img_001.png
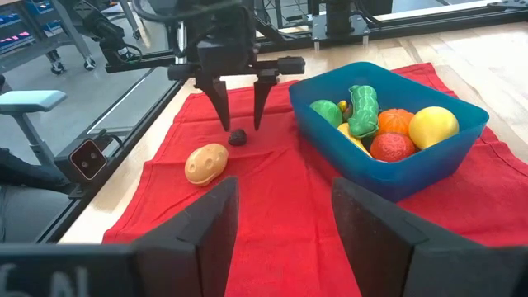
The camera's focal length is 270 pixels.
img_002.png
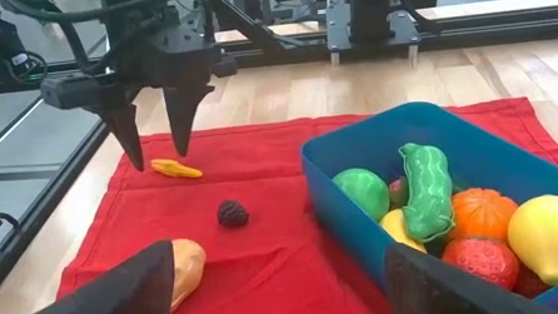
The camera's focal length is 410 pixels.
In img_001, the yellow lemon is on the right.
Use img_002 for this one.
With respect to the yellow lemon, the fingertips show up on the left side of the frame.
